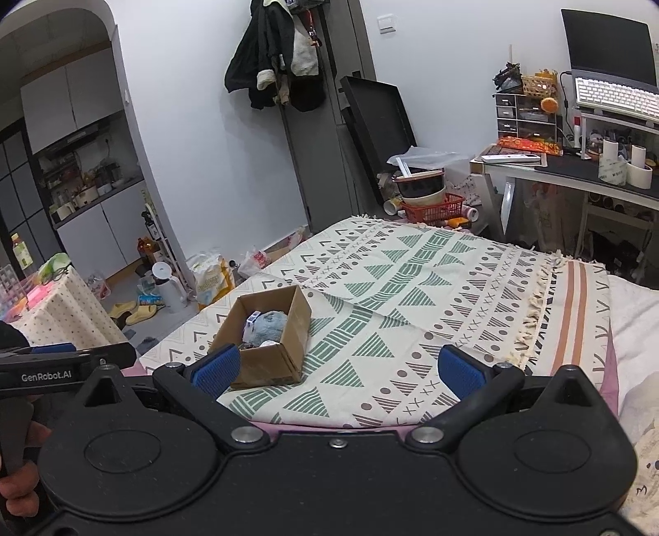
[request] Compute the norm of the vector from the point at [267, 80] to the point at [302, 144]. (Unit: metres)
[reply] 0.569 metres
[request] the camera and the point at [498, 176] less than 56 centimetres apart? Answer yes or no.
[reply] No
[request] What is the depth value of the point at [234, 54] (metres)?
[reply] 1.374 metres
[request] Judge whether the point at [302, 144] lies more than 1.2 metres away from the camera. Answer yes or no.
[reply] Yes
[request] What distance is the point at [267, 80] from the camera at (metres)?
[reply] 1.279 metres
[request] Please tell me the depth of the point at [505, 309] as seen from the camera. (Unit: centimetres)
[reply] 56.3 centimetres
